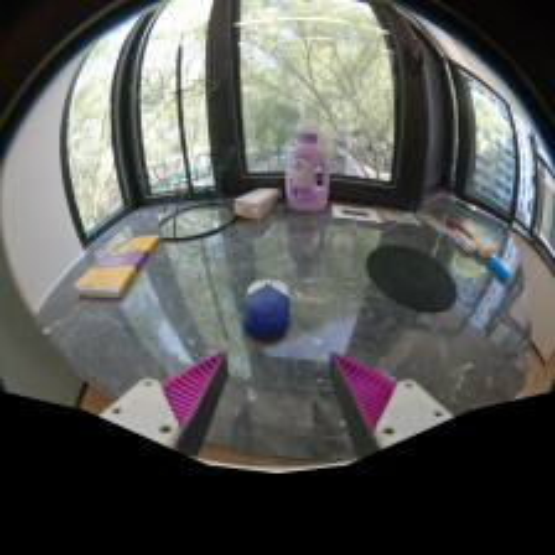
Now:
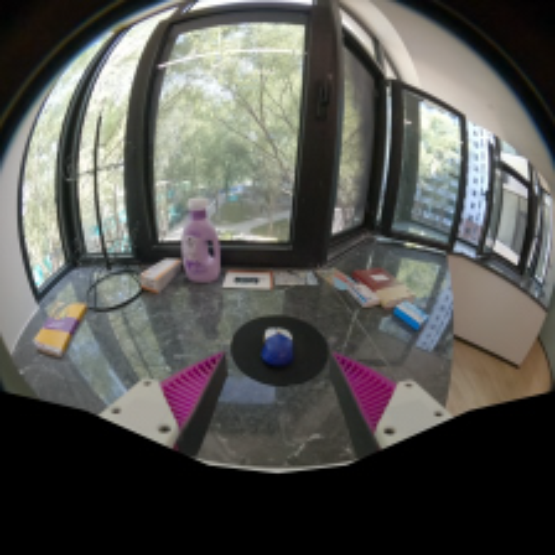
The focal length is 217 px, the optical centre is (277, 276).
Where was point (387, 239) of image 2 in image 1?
[461, 200]
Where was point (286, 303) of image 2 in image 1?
[402, 236]
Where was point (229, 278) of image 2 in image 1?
[336, 210]
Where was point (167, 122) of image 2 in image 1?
[256, 58]
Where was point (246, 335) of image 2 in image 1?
[379, 261]
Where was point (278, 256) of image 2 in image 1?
[382, 194]
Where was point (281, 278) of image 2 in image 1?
[387, 215]
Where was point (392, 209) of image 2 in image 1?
[465, 173]
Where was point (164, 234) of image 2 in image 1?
[255, 165]
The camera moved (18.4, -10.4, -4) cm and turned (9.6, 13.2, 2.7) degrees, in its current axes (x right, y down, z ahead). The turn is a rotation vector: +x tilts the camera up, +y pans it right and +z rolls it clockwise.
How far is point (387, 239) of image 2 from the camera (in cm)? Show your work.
In image 1: (461, 200)
Lens distortion: too large to triangulate
Estimated depth ~ 128.2 cm
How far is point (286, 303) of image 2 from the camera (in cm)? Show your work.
In image 1: (402, 236)
Lens distortion: too large to triangulate
Estimated depth ~ 62.2 cm
